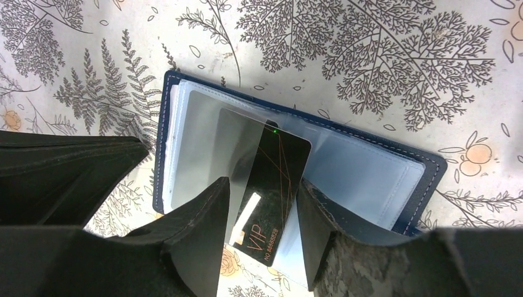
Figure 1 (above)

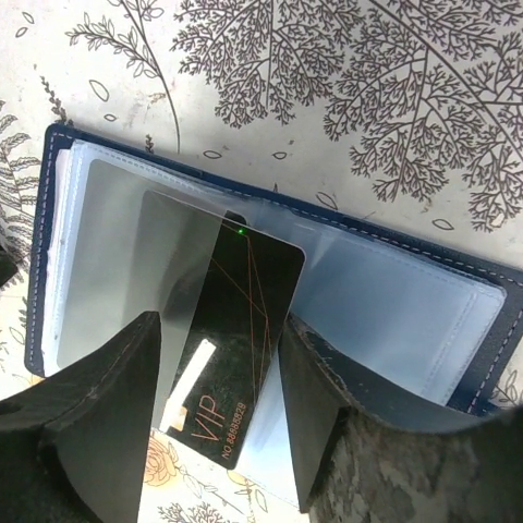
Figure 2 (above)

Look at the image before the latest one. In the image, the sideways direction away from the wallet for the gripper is left.
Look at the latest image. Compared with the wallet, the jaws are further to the left in the image.
